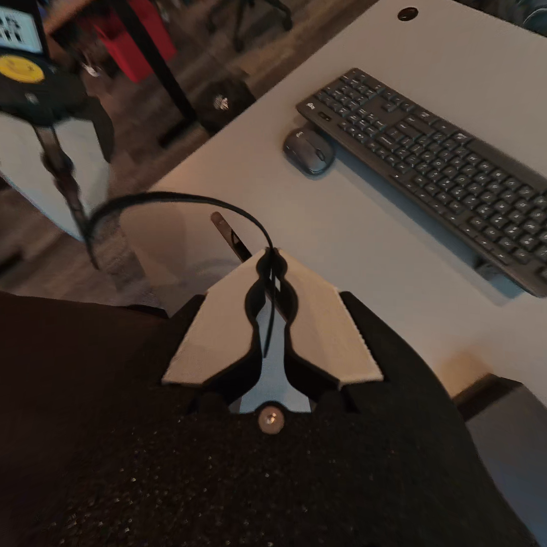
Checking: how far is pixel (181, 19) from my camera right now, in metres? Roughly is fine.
1.95 m
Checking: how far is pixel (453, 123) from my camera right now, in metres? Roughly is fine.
0.36 m
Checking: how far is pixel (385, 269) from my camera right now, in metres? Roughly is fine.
0.33 m
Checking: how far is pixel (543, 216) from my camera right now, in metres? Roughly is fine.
0.28 m
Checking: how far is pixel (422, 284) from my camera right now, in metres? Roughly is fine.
0.32 m
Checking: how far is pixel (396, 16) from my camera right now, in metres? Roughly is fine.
0.45 m
